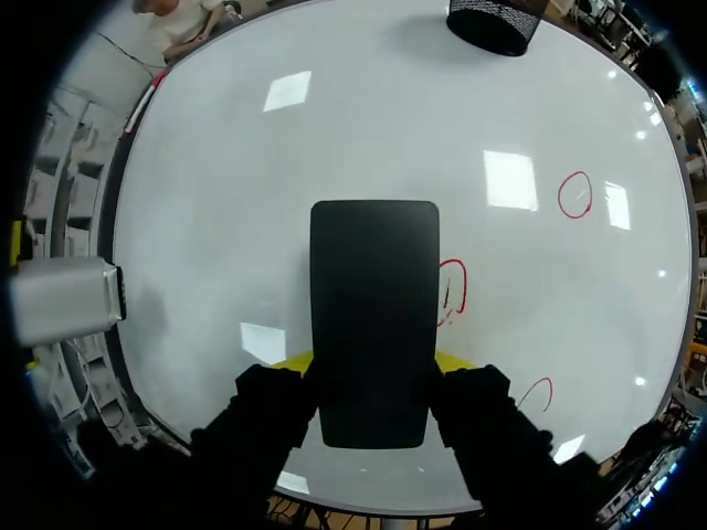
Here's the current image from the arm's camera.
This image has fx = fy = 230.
* **the eraser grasp width:** 5 cm.
* **est. distance the whiteboard at (276,166) to the eraser at (373,320):** 12 cm.
* **depth to the eraser:** 9 cm.
* **the whiteboard z distance from camera:** 14 cm.
